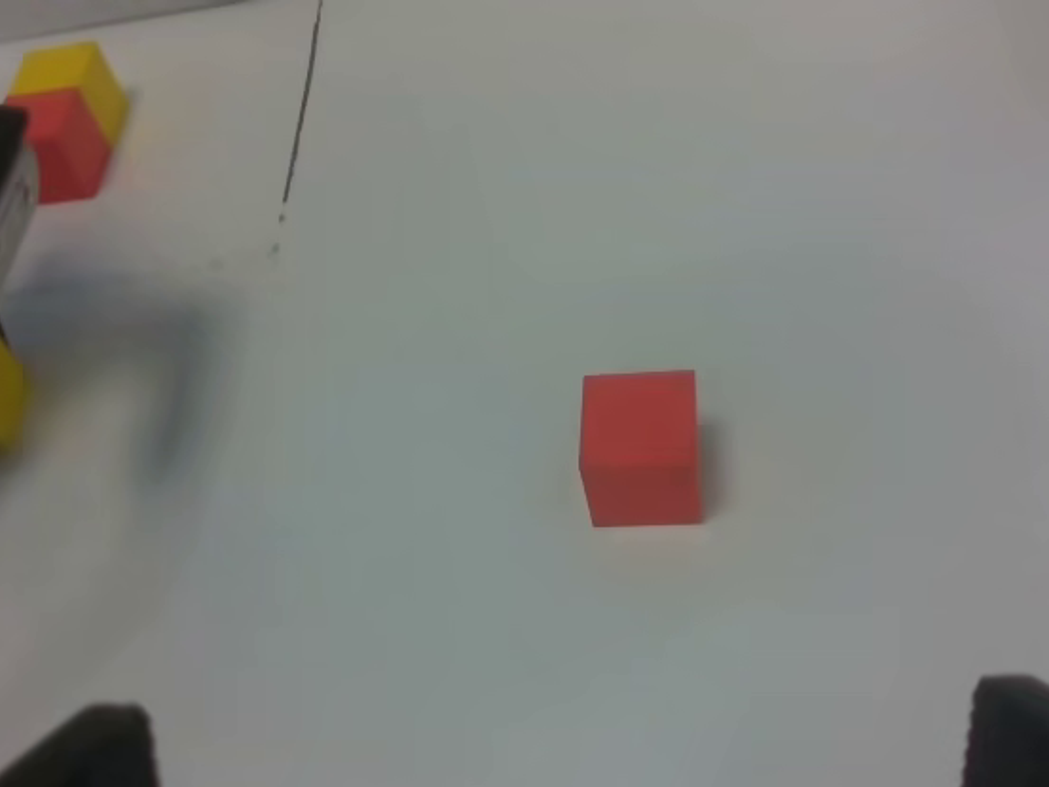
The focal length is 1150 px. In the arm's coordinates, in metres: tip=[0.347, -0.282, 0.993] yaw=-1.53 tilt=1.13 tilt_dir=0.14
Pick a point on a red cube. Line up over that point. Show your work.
Red cube: at (644, 446)
Where the gripper would land: below the picture
Offset right in the picture ≈ 0.013 m
Offset up in the picture ≈ 0.206 m
Picture right, in the arm's axes = (cos(yaw), sin(yaw)) = (cos(-1.53), sin(-1.53)) = (0.041, -0.999)
Picture up, in the arm's axes = (-sin(yaw), cos(yaw)) = (0.999, 0.041)
Move = offset right · picture right + offset up · picture up = 0.013 · (0.041, -0.999) + 0.206 · (0.999, 0.041) = (0.206, -0.005) m
New position = tip + move = (0.347, -0.282) + (0.206, -0.005) = (0.553, -0.287) m
Length of the move = √(0.206² + (-0.005)²) = 0.206 m
Lined up to begin with (within 0.02 m)? 0.206 ≥ 0.02, so no
